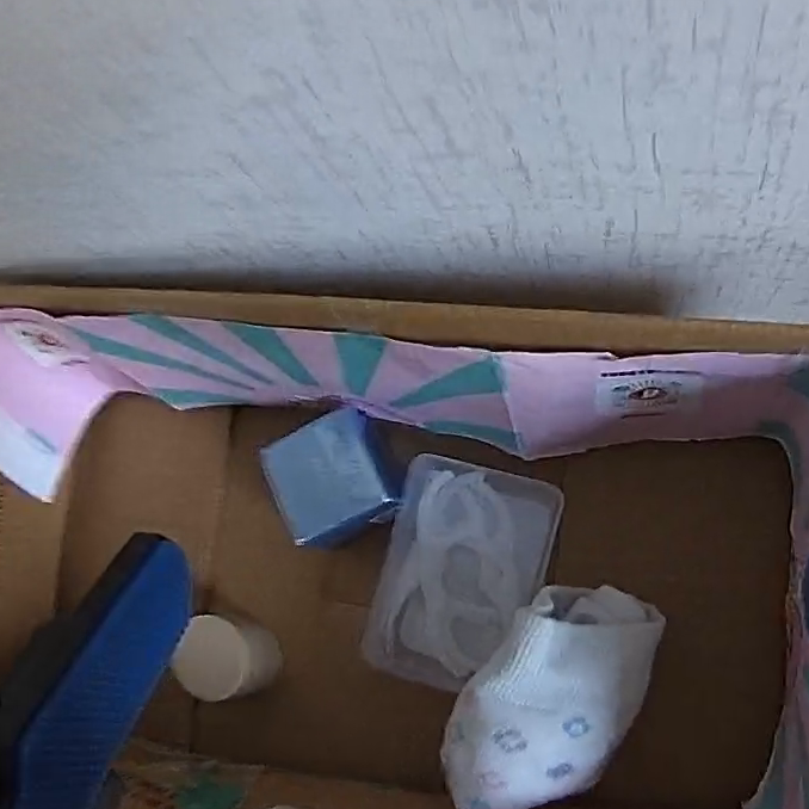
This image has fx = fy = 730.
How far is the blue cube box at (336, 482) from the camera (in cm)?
27.8
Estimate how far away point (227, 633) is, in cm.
25.8
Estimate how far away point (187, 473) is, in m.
0.298
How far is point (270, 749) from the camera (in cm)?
25.7
